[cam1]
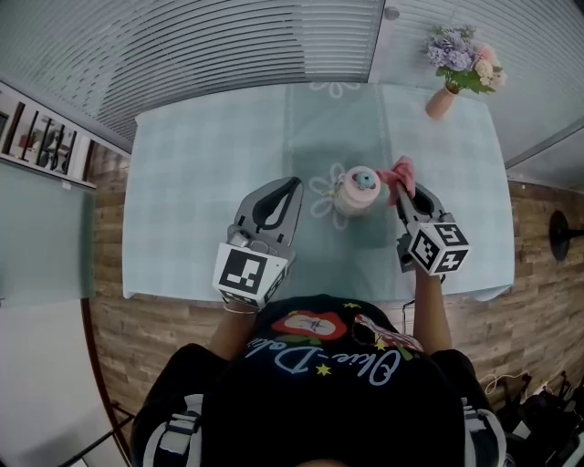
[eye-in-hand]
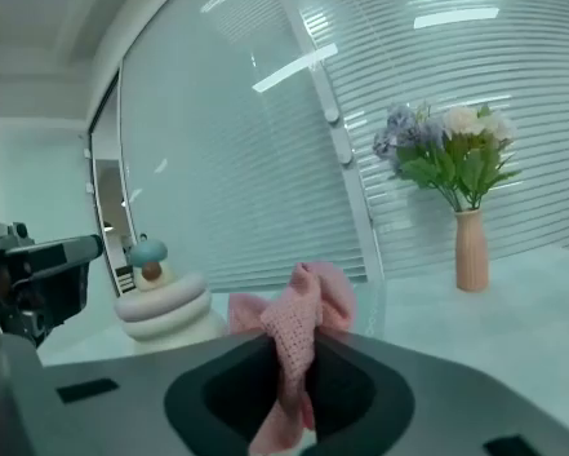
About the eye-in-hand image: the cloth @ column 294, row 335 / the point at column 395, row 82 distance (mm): 504
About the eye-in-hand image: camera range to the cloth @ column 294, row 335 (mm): 87
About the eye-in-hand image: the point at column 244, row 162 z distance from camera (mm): 553
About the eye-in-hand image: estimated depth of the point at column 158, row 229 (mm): 824
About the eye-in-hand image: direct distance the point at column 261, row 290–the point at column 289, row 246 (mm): 175
